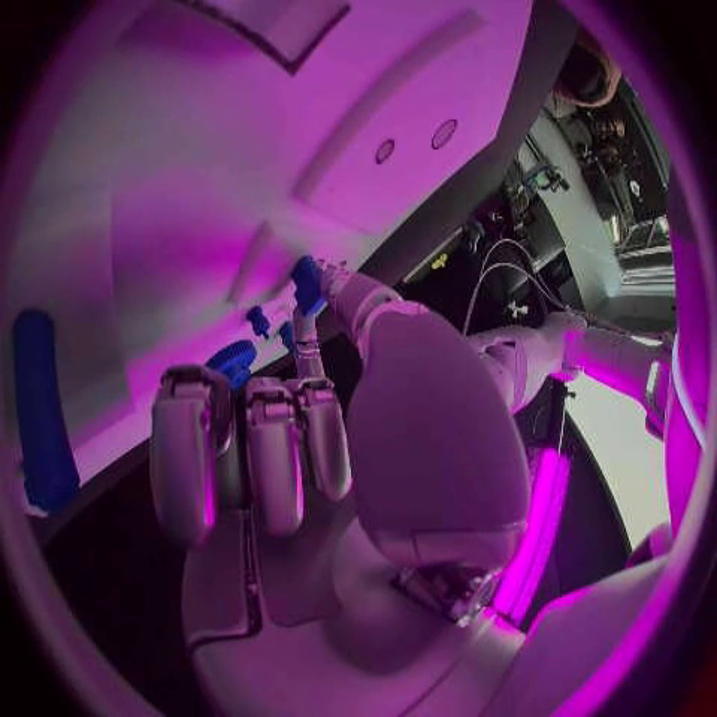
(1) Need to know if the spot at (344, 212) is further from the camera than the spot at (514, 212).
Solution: no
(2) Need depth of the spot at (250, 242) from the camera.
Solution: 83 mm
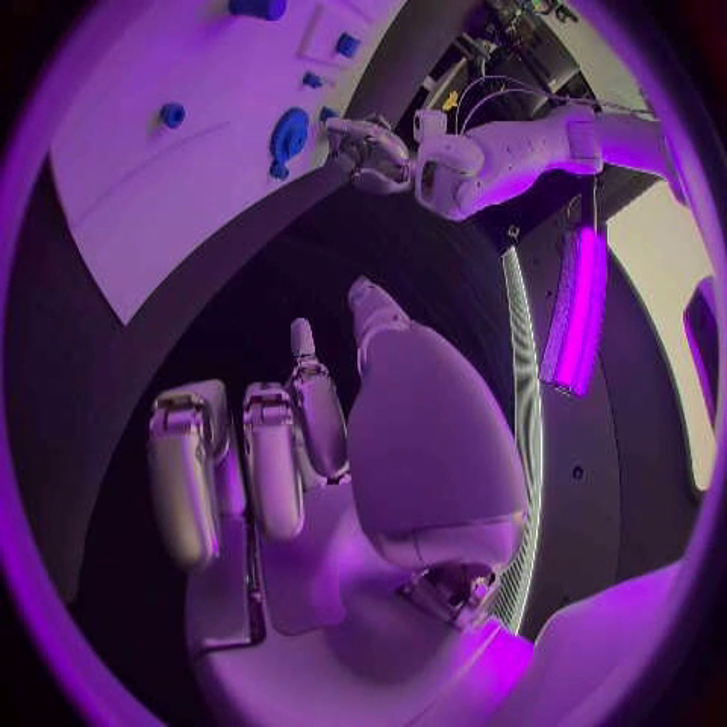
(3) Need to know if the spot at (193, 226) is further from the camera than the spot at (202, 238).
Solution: no
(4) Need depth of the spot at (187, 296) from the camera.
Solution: 213 mm
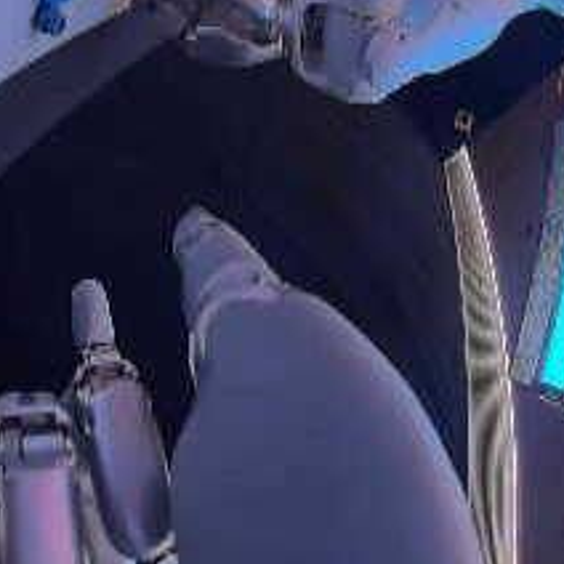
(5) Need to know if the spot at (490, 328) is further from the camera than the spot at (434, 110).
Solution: no
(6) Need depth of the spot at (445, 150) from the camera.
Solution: 2731 mm
